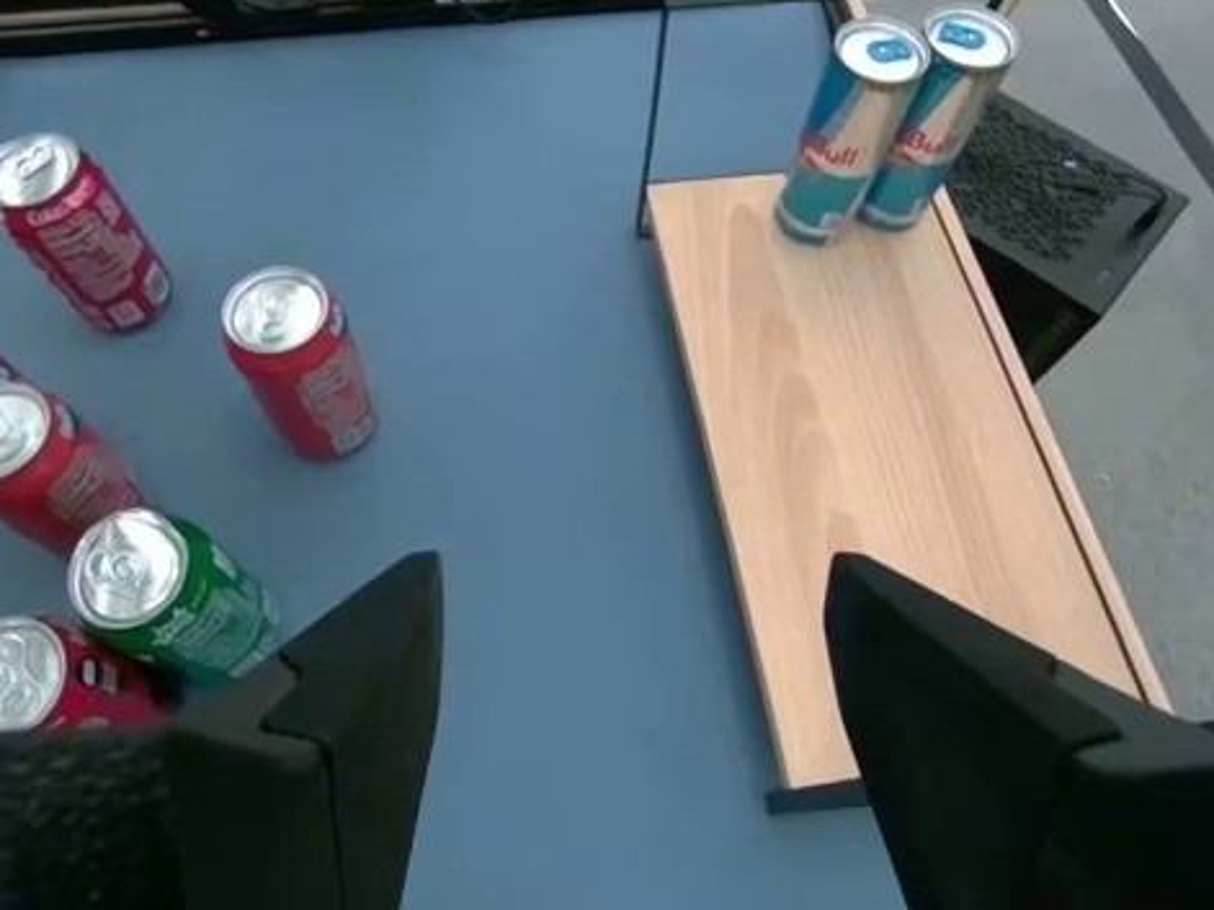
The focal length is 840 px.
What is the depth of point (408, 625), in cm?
8.1
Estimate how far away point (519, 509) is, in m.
0.514
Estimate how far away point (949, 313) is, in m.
0.537
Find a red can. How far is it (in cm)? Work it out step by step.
Position in the image: (45, 184)
Edges: (37, 262), (119, 200)
Apparent size = sqrt((119 - 37)^2 + (262 - 200)^2) = 103 px
Physical size ≈ 5.9 cm
Depth = focal length * physical size / apparent size = 840 * 5.9 / 103 = 48.1 cm
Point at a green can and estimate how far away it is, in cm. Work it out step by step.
Position in the image: (171, 601)
Edges: (146, 660), (207, 538)
Apparent size = sqrt((207 - 146)^2 + (660 - 538)^2) = 136 px
Physical size ≈ 6.0 cm
Depth = focal length * physical size / apparent size = 840 * 6.0 / 136 = 37.1 cm
